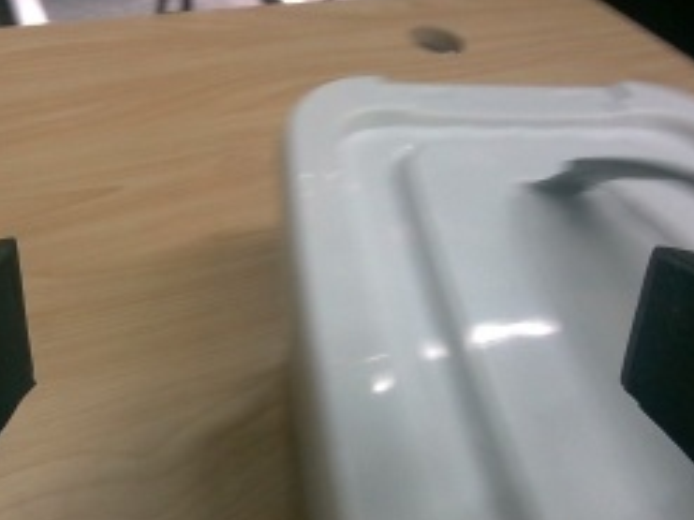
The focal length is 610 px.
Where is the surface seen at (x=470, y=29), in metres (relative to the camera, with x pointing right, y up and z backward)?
(0.114, 0.216, -0.584)

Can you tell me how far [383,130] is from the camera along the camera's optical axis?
20.9 cm

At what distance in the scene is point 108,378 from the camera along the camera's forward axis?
267 millimetres

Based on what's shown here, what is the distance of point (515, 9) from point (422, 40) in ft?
0.467

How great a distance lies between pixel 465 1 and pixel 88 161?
433 millimetres

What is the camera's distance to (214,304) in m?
0.309

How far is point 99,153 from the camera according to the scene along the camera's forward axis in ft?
1.191

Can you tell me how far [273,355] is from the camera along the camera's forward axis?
0.298 meters

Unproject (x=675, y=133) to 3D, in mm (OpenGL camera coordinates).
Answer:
(122, 48, -243)

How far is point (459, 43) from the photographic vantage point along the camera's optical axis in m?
0.559

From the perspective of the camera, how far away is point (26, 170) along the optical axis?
339 mm

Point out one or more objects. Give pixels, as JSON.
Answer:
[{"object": "lid", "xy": [529, 330]}, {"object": "handle", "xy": [625, 170]}]

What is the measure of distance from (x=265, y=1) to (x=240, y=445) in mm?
1756

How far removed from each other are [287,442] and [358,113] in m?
0.148

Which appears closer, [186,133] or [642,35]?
[186,133]

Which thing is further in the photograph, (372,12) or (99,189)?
(372,12)

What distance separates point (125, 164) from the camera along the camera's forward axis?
0.361m

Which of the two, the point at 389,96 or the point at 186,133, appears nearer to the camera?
the point at 389,96
